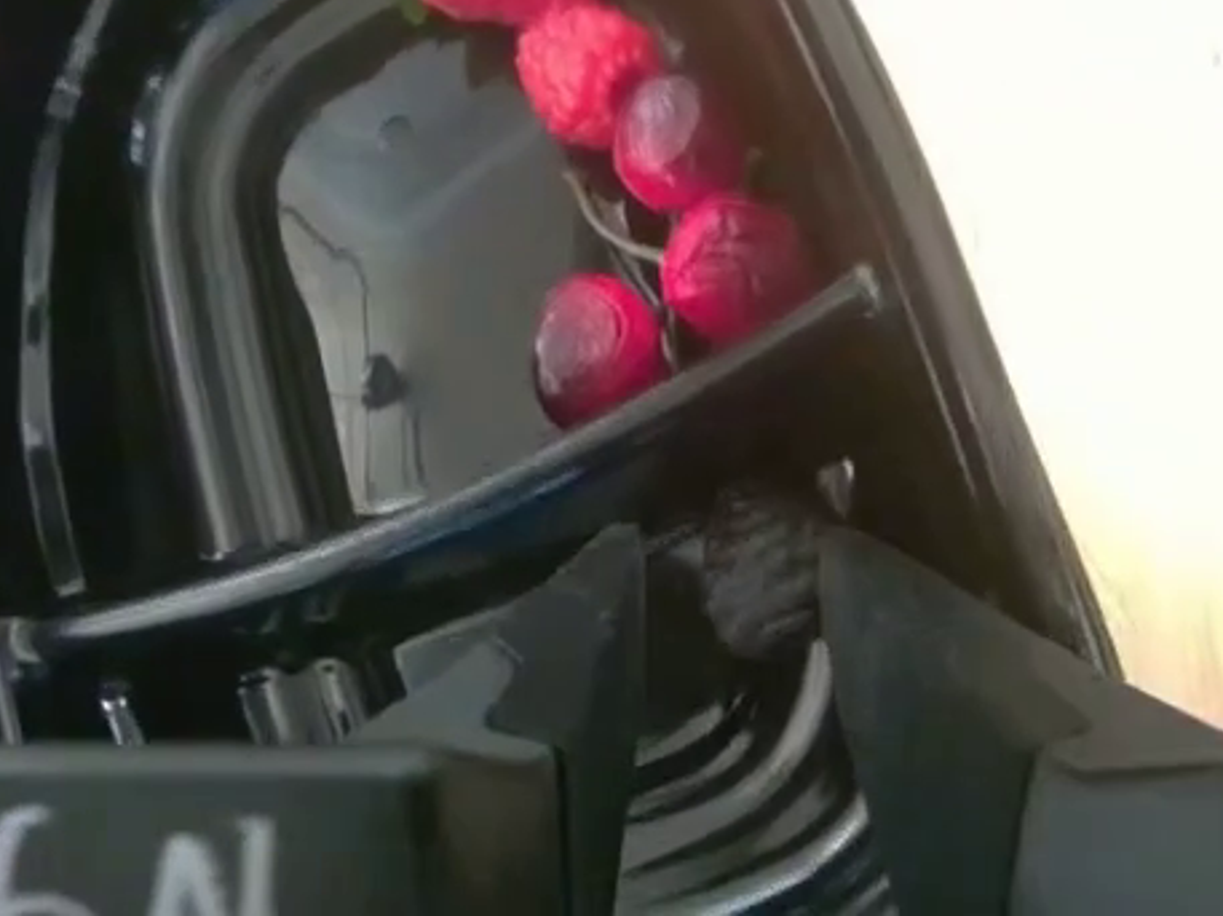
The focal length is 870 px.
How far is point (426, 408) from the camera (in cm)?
16.9
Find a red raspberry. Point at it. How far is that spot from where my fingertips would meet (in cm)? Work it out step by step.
Where the fingertips would meet: pixel (749, 584), depth ≈ 10.9 cm
Red raspberry: pixel (590, 57), depth ≈ 13.8 cm
Forward = object depth - fingertip depth = 13.8 - 10.9 = 2.9 cm
Right of the fingertips ≈ -2.3 cm
Down from the fingertips ≈ -7.9 cm
Total distance = sqrt(forward^2 + right^2 + down^2) = sqrt(2.9^2 + (-2.3)^2 + (-7.9)^2) = 8.7 cm
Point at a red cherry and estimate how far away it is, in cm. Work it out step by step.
Position in the image: (600, 362)
Edges: (535, 369), (650, 312)
Size in pixels = sqrt((650 - 535)^2 + (369 - 312)^2) = 128 px
Actual size ≈ 2.1 cm
Distance from the camera = focal length * actual size / size in pixels = 870 * 2.1 / 128 = 14.3 cm
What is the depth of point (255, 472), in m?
0.173
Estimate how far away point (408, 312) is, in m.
0.172
